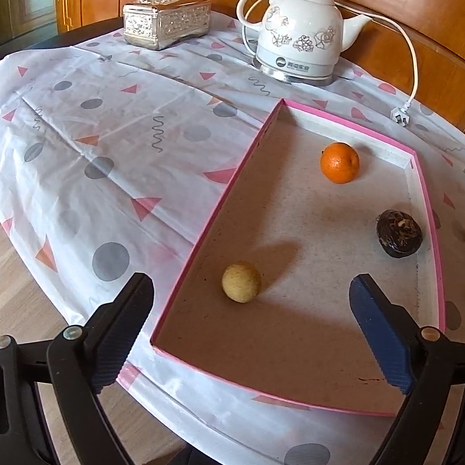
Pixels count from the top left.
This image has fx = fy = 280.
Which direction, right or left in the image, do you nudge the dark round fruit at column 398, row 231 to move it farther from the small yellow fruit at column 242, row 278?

right

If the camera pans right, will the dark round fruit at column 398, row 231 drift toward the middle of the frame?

yes

